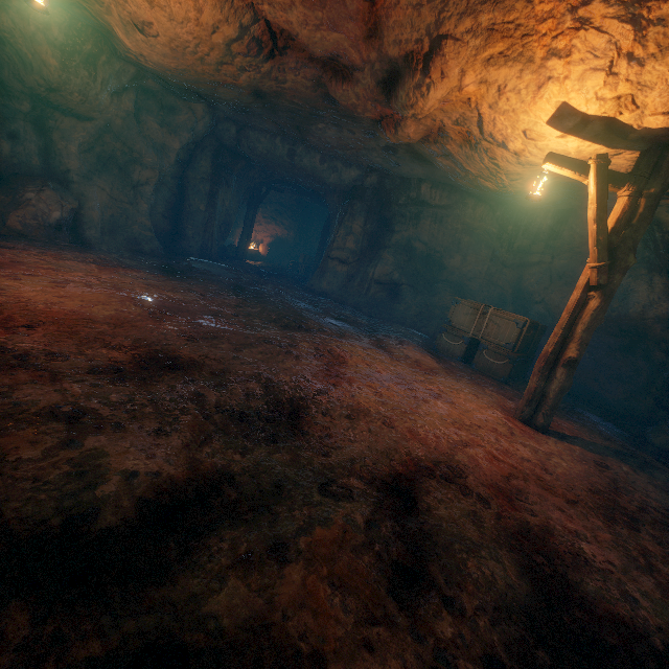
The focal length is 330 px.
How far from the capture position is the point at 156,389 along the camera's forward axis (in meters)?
3.27

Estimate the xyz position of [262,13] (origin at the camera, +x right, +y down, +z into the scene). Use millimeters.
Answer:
(-1235, -5544, 5770)

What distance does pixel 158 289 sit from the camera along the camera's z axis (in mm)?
6840

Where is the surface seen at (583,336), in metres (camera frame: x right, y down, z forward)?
(4.01, 0.03, 5.39)

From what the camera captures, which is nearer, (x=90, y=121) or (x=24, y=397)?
(x=24, y=397)

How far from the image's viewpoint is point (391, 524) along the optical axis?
2504 mm

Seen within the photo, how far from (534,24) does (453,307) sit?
21.2 ft

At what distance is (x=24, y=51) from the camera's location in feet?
24.3

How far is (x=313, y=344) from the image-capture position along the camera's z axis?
5.99 metres

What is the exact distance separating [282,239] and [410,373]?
18.3 meters

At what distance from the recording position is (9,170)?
8.57 meters

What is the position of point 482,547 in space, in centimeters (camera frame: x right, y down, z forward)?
(115, 165, 260)

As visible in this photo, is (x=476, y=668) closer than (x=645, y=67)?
Yes

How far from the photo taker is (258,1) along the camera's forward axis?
5.46 metres

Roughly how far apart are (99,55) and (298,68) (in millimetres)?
5044

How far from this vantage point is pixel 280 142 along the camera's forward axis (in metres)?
12.4

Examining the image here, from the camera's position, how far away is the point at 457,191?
1146 cm

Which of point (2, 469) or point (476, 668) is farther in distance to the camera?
point (2, 469)

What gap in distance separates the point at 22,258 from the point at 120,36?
16.1 feet

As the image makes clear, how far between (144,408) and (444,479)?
116 inches

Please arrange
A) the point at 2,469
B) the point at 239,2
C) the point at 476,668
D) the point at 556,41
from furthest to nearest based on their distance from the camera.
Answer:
the point at 239,2
the point at 556,41
the point at 2,469
the point at 476,668

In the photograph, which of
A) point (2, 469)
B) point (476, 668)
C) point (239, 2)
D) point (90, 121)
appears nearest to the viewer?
point (476, 668)

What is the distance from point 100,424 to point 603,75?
6.68m
